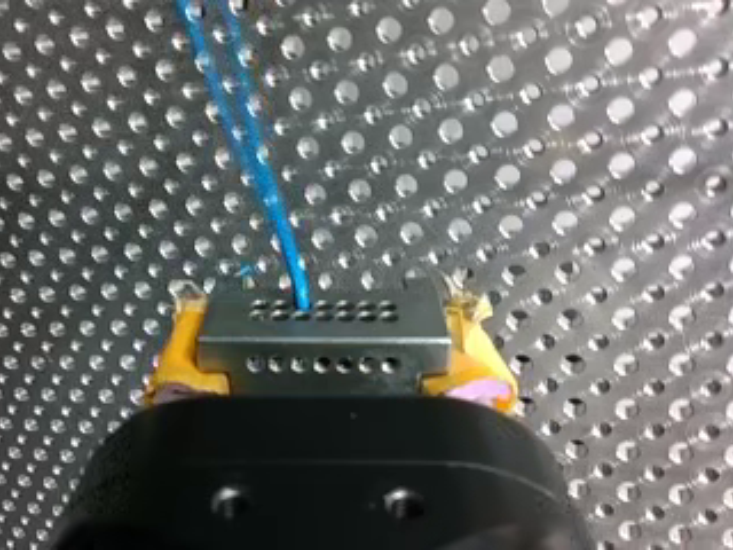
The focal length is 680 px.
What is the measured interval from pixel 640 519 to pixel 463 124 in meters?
0.185

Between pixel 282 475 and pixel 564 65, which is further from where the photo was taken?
pixel 564 65

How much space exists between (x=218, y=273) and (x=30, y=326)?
5.08 inches

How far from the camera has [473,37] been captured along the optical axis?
259 mm

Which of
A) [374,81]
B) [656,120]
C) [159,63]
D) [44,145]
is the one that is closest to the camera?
[656,120]

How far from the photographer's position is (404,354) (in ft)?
0.383

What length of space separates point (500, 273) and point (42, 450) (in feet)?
0.968

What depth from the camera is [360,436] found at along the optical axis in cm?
8.3

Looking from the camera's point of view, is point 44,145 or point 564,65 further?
point 44,145

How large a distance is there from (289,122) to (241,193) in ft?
0.130

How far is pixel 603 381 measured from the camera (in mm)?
292

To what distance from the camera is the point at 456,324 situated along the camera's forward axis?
12.9 cm

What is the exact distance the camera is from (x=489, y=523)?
7.2cm

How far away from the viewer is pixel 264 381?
118 mm

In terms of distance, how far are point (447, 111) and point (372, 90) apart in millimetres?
31

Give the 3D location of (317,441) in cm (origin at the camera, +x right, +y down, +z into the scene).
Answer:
(-0.6, 2.0, 8.2)

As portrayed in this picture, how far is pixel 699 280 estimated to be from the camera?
0.266 meters

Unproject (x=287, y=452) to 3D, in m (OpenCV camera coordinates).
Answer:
(-0.009, 0.021, 0.080)

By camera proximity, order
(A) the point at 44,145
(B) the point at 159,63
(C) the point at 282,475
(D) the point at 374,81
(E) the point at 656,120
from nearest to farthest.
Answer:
(C) the point at 282,475 < (E) the point at 656,120 < (D) the point at 374,81 < (B) the point at 159,63 < (A) the point at 44,145

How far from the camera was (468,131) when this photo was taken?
0.270 m

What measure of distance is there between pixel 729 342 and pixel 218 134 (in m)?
0.222

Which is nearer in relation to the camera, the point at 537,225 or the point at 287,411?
the point at 287,411

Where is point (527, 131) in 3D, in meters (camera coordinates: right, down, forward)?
(0.061, -0.054, 0.264)
